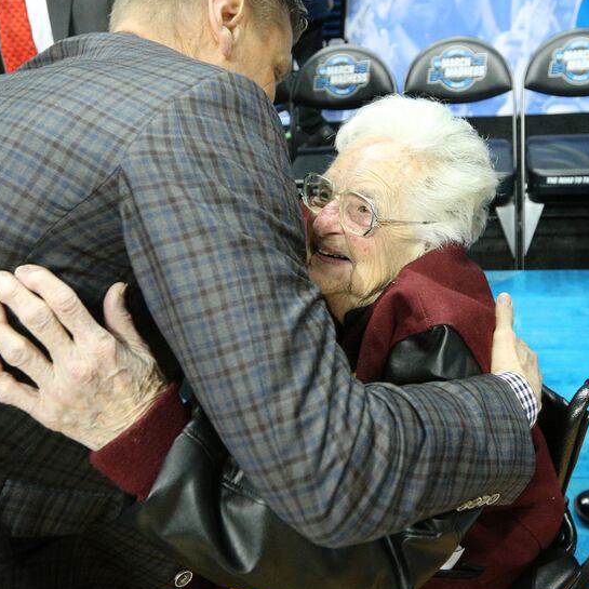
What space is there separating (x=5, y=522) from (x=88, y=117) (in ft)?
1.93

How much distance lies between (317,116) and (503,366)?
4275mm

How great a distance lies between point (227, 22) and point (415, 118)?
0.51 m

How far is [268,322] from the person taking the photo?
2.69 feet

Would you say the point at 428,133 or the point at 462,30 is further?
the point at 462,30

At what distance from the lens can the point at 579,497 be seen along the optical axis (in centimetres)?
218

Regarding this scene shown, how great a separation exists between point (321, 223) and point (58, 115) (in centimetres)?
79

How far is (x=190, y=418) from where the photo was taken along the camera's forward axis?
1039 millimetres

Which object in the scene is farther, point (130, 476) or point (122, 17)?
point (122, 17)

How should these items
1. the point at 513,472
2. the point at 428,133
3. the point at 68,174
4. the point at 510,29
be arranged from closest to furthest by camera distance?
the point at 68,174, the point at 513,472, the point at 428,133, the point at 510,29

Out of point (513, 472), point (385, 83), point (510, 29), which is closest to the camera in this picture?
point (513, 472)

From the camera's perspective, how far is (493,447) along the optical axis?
1.00 m

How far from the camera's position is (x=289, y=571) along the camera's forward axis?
0.98 meters

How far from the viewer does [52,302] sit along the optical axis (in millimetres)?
884

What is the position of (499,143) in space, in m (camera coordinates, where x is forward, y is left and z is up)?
(4.36, -1.22, 0.90)

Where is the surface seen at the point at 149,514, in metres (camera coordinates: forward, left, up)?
(0.96, 0.19, -0.29)

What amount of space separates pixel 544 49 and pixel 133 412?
4.07 m

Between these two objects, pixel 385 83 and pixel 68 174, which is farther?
pixel 385 83

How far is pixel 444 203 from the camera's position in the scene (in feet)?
4.89

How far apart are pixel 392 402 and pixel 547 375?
2.01m

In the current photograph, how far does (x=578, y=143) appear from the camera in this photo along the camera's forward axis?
4.35m

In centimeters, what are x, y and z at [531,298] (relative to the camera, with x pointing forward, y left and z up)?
(346, -111, -2)

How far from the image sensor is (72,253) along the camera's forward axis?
915 millimetres
